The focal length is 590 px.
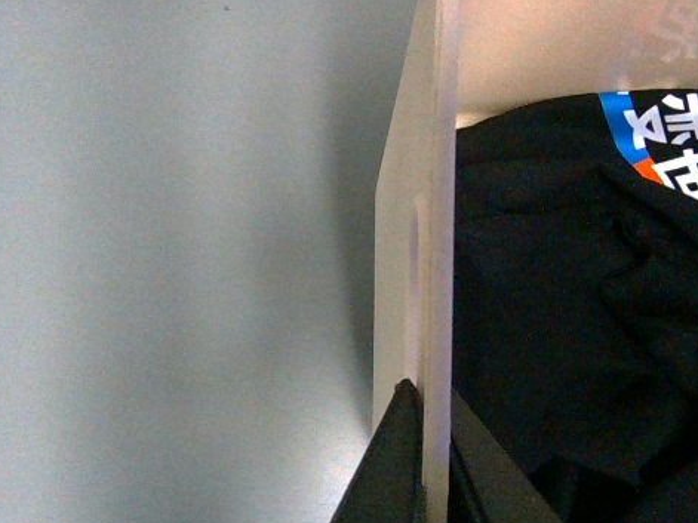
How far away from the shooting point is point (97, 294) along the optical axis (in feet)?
1.229

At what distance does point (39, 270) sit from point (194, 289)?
10.0cm

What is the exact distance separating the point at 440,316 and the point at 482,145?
22.3 cm

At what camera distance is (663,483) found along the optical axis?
9.69 inches

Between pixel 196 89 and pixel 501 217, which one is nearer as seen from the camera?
pixel 501 217

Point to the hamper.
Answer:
[414,193]

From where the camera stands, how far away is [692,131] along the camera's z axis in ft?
0.930

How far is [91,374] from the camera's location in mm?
368

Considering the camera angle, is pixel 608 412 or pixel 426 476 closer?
pixel 426 476

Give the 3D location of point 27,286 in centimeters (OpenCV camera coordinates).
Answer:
(-20.3, 1.6, 37.5)

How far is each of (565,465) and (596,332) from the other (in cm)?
6.3

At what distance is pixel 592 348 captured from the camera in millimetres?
273

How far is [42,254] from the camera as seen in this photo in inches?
14.88

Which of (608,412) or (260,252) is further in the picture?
(260,252)

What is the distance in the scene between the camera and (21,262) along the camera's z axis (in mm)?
377

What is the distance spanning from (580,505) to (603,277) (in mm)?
106

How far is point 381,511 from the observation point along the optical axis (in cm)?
6.7

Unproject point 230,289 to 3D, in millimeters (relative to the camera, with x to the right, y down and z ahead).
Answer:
(-75, 18, 375)
